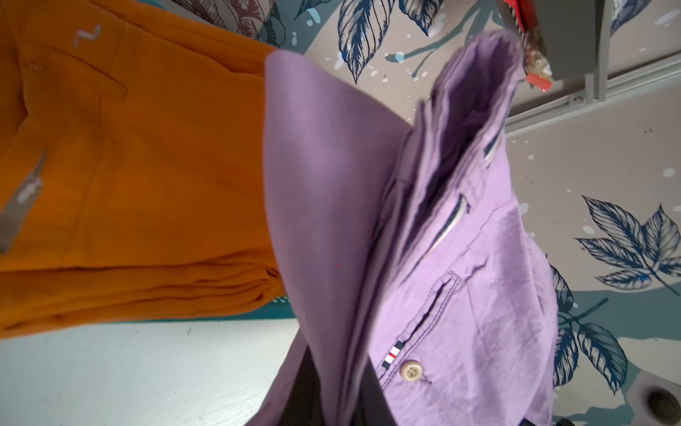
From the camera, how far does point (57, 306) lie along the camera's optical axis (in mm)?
145

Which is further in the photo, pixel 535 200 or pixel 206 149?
pixel 535 200

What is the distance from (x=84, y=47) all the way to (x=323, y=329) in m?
0.25

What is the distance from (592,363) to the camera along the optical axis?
542 millimetres

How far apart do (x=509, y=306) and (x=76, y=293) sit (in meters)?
0.29

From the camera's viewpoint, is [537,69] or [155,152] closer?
[155,152]

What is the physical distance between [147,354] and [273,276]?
0.16 metres

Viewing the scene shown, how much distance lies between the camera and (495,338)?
163 millimetres

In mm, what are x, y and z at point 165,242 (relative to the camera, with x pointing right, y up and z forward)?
(-142, -27, 198)

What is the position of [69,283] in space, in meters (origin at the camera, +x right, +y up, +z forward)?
(-0.168, -0.044, 0.150)

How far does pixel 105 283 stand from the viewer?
0.533 feet

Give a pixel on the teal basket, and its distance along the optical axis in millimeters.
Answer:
[265, 315], 250 millimeters

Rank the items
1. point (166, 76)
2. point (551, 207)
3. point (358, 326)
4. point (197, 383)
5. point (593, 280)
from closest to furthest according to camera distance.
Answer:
point (358, 326)
point (166, 76)
point (197, 383)
point (593, 280)
point (551, 207)

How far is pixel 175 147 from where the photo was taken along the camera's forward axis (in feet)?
0.73

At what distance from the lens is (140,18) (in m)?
0.20

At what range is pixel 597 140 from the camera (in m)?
0.57

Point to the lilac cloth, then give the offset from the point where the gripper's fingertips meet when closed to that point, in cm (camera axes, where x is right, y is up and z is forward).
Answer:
(460, 295), offset (7.8, -0.1, 5.7)

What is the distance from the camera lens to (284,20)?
0.40 m

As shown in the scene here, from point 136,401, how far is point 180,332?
66 mm
